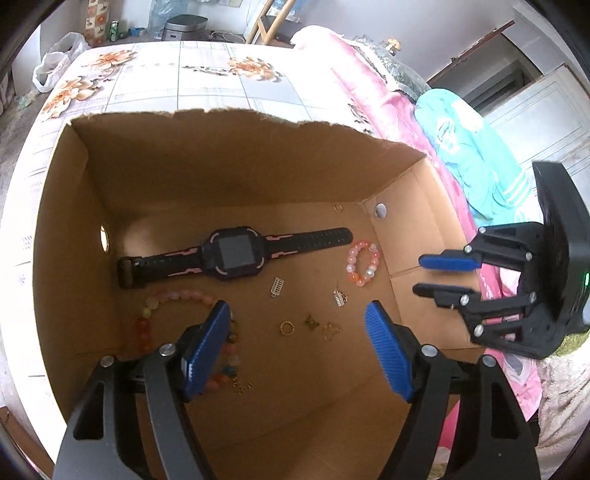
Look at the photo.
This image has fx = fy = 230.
> ok so point (275, 117) and point (420, 180), which one is further away from the camera in this shot
(A) point (275, 117)
(B) point (420, 180)
B
> Which would the camera see as farther away: point (174, 83) or point (439, 364)?
(A) point (174, 83)
(B) point (439, 364)
A
> Could you estimate how far point (165, 154) is from the camera?
(A) 10.8 cm
(B) 2.4 cm
(C) 5.1 cm
A
> Is the distance from the camera to point (351, 205) greater than the distance to point (135, 123)?
(A) Yes
(B) No
A
> For the log: distance between point (135, 123) and point (351, 205)?
(A) 44.6 cm
(B) 24.8 cm
B
> distance from point (174, 83) to point (275, 117)?
(A) 15.4 cm
(B) 9.7 cm
(C) 24.5 cm
C
